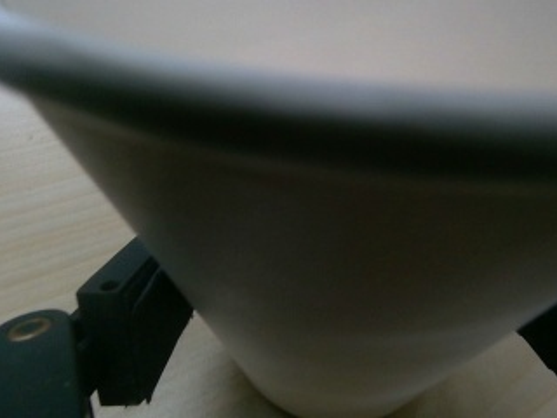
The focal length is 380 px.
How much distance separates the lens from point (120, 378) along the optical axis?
6.9cm

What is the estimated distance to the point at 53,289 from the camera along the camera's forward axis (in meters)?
0.138

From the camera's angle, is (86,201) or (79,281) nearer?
(79,281)

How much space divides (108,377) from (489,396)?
4.01 inches

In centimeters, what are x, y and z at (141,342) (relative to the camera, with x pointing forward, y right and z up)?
(7.0, -2.4, -2.4)

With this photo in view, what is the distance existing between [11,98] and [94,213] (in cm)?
11.7

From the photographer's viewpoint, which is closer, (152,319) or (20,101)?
(152,319)

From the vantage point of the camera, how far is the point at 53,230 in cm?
15.6

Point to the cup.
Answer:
[355,288]

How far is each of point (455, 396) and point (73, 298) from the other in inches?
5.02

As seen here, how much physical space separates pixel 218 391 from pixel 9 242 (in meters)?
0.104

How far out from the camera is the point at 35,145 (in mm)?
194

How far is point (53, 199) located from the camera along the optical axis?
0.168 meters

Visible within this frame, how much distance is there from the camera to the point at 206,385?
0.113m

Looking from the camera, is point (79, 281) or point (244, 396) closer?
point (244, 396)

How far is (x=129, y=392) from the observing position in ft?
0.230

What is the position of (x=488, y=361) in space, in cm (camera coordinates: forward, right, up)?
(11.2, 6.5, -4.7)

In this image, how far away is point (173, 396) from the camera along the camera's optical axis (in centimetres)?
11.2
